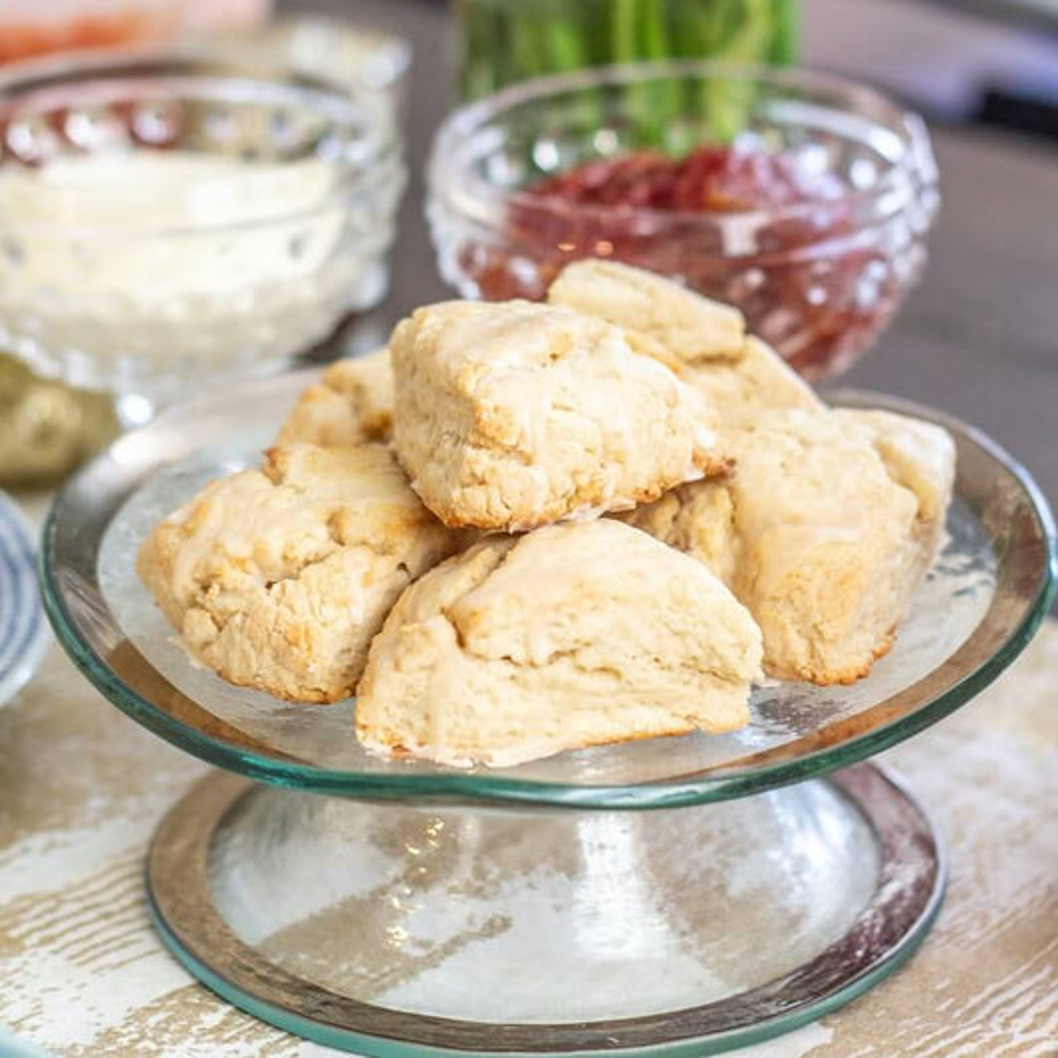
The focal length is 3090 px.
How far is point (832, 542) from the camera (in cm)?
62.5
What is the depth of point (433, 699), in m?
0.593
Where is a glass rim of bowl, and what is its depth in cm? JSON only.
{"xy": [614, 76], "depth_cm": 95.9}
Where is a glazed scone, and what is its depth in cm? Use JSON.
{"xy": [554, 650], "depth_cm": 59.7}
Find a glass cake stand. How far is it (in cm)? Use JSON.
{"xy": [550, 834], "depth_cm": 65.9}
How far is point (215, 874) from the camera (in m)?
0.684
